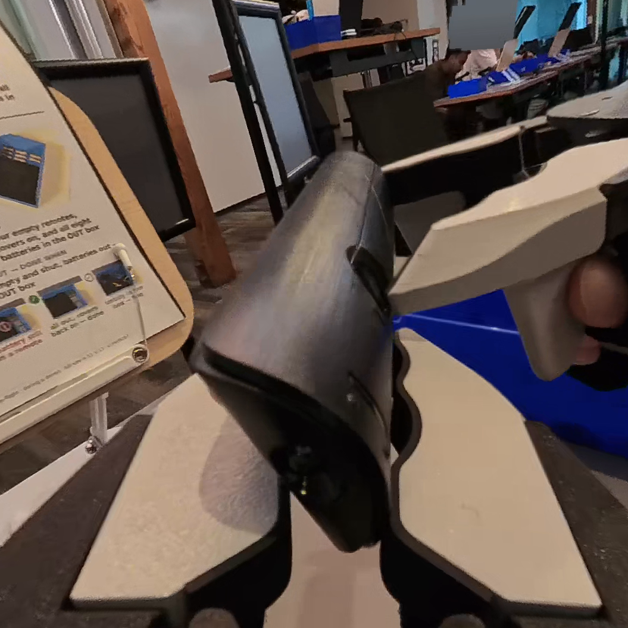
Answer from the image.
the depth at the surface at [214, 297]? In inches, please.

122.6in.

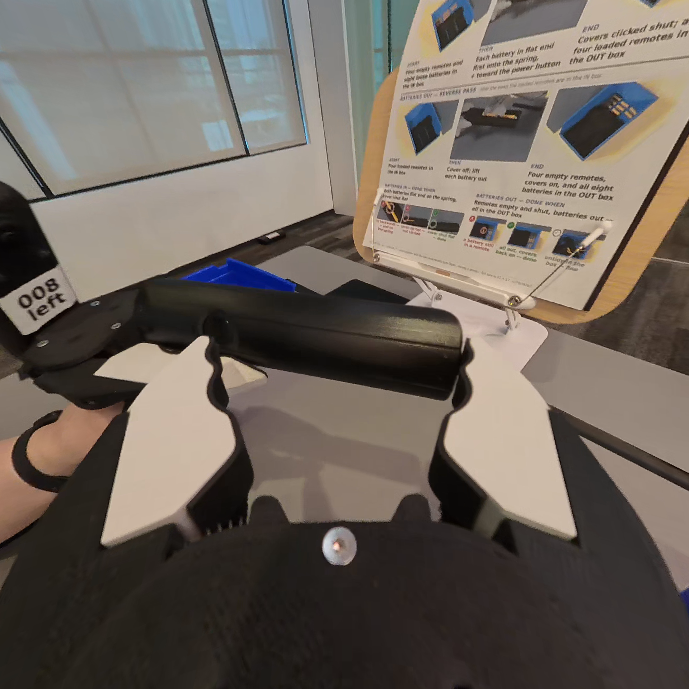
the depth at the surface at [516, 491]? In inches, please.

2.5in.

